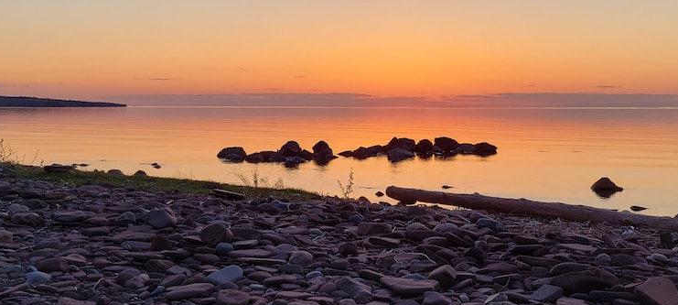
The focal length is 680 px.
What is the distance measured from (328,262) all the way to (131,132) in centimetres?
4698

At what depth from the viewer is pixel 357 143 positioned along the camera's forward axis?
45.0m

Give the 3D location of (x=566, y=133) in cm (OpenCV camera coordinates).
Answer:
(1875, -158, 5539)

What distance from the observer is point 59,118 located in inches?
3077

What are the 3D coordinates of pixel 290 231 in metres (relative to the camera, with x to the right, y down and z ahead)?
(-0.52, 0.85, 7.31)

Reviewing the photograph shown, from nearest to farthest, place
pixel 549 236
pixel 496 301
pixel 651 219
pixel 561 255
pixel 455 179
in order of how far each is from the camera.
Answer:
pixel 496 301 → pixel 561 255 → pixel 549 236 → pixel 651 219 → pixel 455 179

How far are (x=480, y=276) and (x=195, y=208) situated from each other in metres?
4.39

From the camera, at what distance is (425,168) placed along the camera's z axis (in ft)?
99.7

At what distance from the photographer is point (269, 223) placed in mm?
7618

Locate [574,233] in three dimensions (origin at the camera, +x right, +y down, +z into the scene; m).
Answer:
(2.92, 1.00, 8.39)

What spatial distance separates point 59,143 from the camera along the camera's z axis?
36950 millimetres

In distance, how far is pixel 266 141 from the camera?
44.4 m

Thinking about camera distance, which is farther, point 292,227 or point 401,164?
point 401,164

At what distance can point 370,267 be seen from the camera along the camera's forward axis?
5.96m

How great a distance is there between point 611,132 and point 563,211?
46997mm

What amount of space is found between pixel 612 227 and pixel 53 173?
1016 centimetres

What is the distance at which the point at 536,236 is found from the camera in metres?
7.40

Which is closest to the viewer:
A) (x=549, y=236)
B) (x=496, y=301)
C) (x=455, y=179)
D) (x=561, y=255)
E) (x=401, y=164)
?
(x=496, y=301)

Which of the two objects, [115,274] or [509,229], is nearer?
[115,274]

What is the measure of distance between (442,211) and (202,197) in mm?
3670

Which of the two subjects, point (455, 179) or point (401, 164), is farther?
point (401, 164)

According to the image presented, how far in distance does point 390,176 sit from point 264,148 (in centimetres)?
1379

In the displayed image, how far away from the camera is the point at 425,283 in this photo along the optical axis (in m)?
5.20
